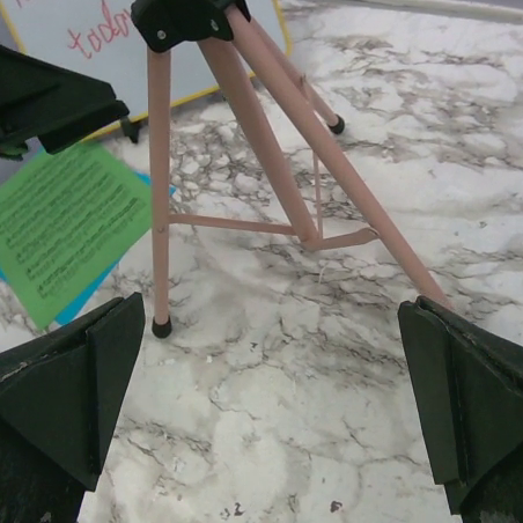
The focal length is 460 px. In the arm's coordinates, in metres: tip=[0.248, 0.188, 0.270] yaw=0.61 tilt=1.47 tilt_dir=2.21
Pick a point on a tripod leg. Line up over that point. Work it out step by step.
Tripod leg: pixel (160, 63)
Spot straight below the gripper: (377, 449)
Offset right in the image ≈ -0.064 m
Offset up in the image ≈ 0.152 m
Image right, in the arm's axes = (cos(yaw), sin(yaw)) = (cos(0.61), sin(0.61)) = (0.820, 0.573)
Image up, in the arm's axes = (-sin(yaw), cos(yaw)) = (-0.573, 0.820)
Move = offset right · image right + offset up · image up = -0.064 · (0.820, 0.573) + 0.152 · (-0.573, 0.820) = (-0.140, 0.088) m
Target = tip + move = (0.248, 0.188) + (-0.140, 0.088) = (0.108, 0.276) m
Length of the move = √((-0.140)² + 0.088²) = 0.165 m
Lined up before moving (within 0.02 m)? 0.165 ≥ 0.02, so no
